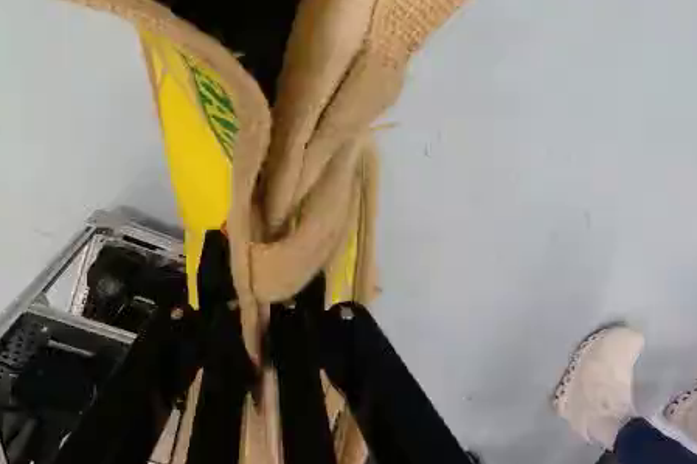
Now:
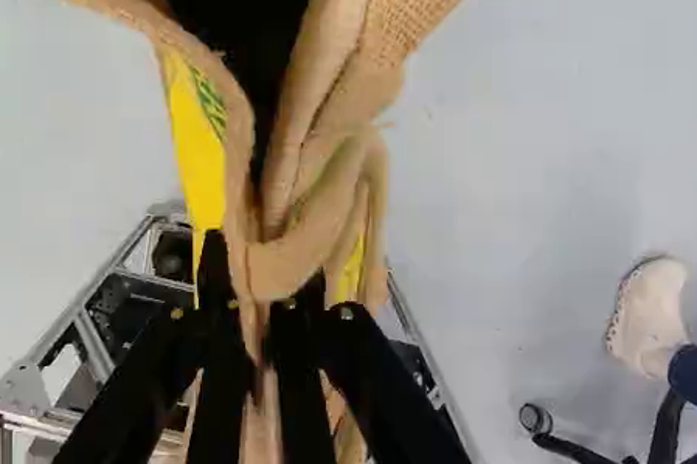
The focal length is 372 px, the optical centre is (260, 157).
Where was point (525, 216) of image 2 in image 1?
[501, 270]
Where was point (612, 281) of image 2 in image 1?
[570, 342]
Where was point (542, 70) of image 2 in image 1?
[548, 122]
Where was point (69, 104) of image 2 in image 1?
[5, 75]
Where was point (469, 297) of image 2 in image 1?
[430, 344]
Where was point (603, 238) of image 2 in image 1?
[571, 300]
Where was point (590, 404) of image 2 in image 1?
[526, 456]
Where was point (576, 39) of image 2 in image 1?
[588, 95]
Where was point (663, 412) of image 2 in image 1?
out of view
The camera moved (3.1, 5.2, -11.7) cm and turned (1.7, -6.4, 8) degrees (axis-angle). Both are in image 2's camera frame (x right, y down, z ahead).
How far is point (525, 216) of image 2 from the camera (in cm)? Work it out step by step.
Match in image 1: (501, 270)
Lens distortion: small
With the camera's turn undone = (501, 270) rotated by (-1.7, 6.4, -8) degrees = (583, 251)
Parallax in x = 583 - 525 = 58 px
Pixels from centre = 583 - 260 = 323 px
Depth = (focal length × move right - pixels from centre × move ahead) / parallax = (372 × 3.1 - 323 × (-11.7)) / 58 = (1153.2 - (-3779.1)) / 58 = 4932.3 / 58 = 85.0 cm
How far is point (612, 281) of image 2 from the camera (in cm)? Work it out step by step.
Match in image 1: (570, 342)
Lens distortion: too large to triangulate
Estimated depth ≈ 88.2 cm
